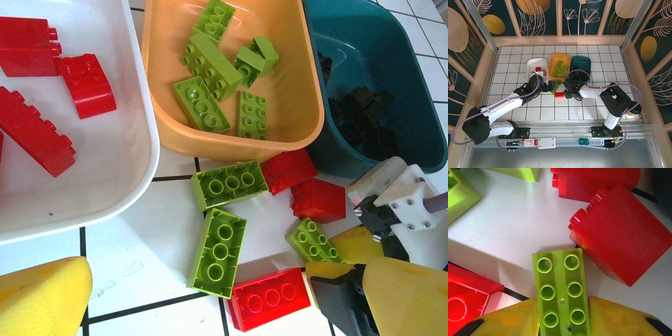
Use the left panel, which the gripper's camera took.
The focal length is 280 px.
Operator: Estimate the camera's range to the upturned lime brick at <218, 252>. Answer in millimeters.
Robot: ~223 millimeters
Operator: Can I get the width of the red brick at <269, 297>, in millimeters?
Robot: ~33 millimeters
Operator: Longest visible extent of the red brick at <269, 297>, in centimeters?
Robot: ~6.6 centimeters
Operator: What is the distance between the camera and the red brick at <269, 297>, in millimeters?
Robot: ~219 millimeters
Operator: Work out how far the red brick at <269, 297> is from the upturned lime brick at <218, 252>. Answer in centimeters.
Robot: ~5.4 centimeters
